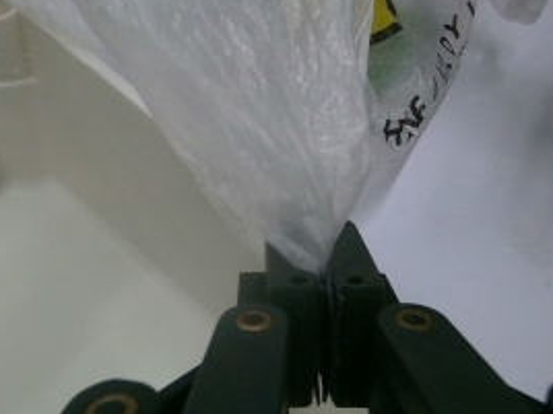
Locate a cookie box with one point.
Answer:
No cookie box in view
